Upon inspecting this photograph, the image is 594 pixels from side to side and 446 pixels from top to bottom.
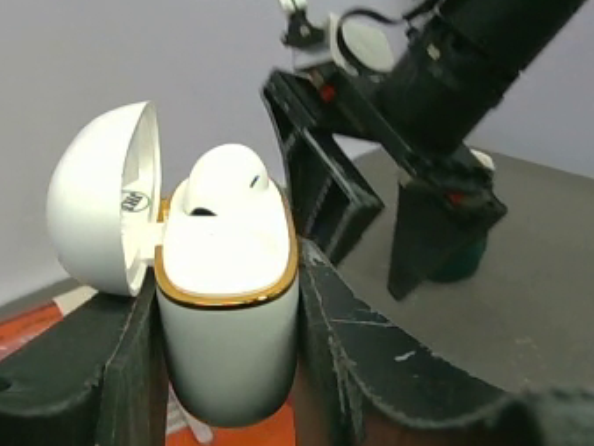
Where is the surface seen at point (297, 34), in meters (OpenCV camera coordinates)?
(0.000, -0.120, 0.430)

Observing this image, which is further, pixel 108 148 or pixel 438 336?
pixel 438 336

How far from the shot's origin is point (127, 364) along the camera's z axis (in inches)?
3.28

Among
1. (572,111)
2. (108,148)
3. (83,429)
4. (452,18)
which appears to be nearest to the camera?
(83,429)

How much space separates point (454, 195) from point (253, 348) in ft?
0.955

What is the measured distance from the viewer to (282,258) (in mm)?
107

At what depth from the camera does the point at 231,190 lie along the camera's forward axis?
4.69 inches

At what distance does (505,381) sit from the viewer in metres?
0.558

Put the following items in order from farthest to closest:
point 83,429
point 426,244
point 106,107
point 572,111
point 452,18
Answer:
point 572,111, point 106,107, point 426,244, point 452,18, point 83,429

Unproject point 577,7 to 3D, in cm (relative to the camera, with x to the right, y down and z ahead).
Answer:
(13.8, -10.7, 34.6)

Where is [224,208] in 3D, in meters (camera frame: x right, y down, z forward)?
(-0.012, -0.003, 0.115)

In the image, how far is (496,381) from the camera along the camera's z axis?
0.558m

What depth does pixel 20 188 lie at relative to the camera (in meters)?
0.706

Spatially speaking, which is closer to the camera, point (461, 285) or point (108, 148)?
point (108, 148)

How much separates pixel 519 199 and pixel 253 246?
770 millimetres

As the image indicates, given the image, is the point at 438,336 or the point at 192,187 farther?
the point at 438,336

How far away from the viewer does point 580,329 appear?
2.005 ft

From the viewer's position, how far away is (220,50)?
2.672 feet

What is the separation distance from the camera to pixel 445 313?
0.643m

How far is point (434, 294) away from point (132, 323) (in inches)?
23.41

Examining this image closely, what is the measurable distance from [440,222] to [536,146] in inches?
24.06

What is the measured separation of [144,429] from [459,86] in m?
0.298

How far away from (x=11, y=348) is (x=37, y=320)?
1.70 inches
